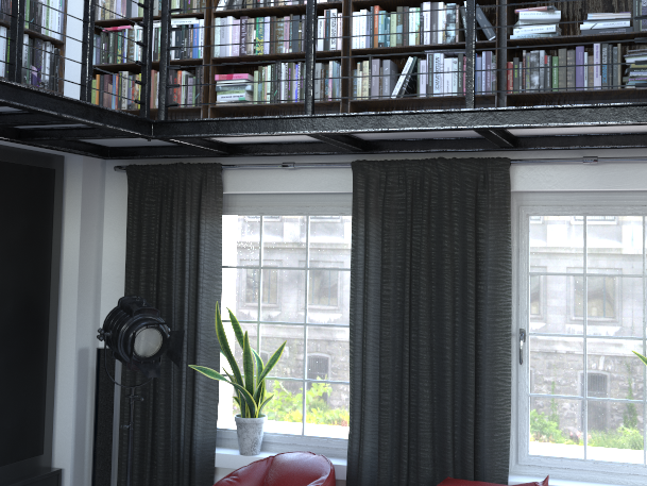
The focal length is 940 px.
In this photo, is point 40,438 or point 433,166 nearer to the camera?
point 433,166

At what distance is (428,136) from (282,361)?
1701 millimetres

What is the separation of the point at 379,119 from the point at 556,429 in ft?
6.78

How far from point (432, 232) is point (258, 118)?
1.24 m

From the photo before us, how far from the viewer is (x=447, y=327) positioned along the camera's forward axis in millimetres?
5262

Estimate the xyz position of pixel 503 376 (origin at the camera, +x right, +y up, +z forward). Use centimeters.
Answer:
(99, -74, 520)

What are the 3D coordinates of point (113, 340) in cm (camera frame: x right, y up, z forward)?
(-116, -53, 527)

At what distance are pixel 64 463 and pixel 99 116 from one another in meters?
2.48

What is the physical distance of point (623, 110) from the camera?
418 cm

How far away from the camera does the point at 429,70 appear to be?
17.1 feet

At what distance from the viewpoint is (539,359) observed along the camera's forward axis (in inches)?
211

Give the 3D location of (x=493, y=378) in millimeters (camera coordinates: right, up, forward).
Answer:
(932, -737, 5177)

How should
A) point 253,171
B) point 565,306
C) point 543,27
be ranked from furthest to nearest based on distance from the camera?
1. point 253,171
2. point 565,306
3. point 543,27

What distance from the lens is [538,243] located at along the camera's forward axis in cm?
536

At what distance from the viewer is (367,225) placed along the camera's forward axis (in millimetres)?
5473

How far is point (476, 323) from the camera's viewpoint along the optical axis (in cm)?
526

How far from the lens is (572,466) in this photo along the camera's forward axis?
525 centimetres

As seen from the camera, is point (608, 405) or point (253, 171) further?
point (253, 171)

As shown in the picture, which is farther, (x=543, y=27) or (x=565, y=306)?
(x=565, y=306)

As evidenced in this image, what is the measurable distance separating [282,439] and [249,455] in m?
0.23

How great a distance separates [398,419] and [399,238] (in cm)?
103

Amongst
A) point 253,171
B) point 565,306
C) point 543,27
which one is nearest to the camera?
point 543,27

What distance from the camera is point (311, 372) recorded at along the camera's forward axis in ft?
19.2
